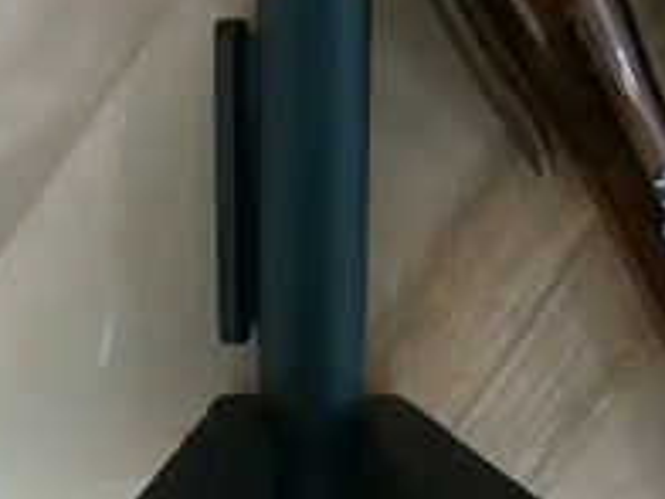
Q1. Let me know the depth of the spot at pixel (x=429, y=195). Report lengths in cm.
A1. It's 10.0 centimetres away.

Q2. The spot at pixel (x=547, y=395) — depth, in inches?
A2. It's roughly 4.1 inches from the lens.

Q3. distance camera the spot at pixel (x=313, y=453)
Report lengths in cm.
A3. Somewhere near 9.8 centimetres.

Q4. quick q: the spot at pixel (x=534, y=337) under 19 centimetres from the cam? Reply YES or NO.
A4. YES

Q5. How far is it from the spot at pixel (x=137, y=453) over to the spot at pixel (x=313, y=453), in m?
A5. 0.017 metres

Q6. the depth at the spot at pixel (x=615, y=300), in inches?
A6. About 4.1 inches from the camera.

